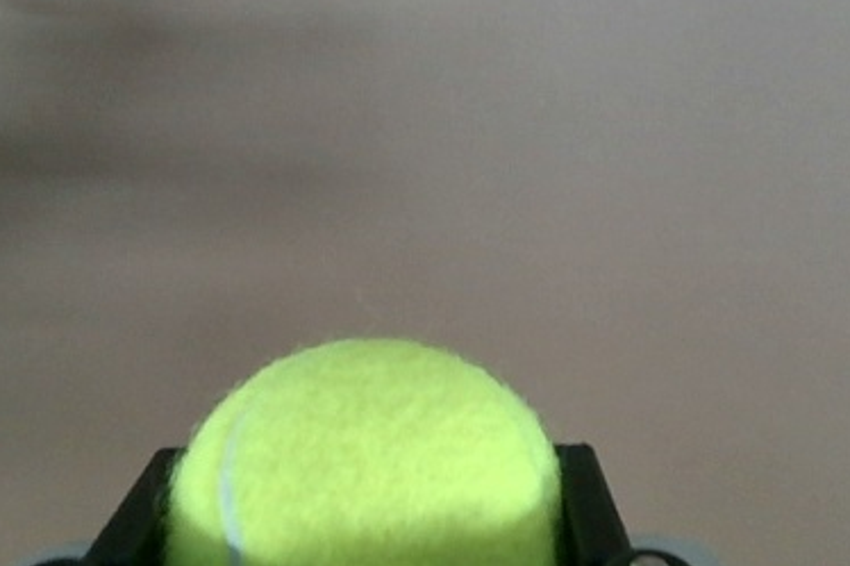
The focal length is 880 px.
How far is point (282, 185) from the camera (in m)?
0.61
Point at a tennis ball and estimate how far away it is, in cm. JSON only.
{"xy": [364, 521], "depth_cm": 12.6}
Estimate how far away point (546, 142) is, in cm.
59.8
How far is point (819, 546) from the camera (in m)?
0.68
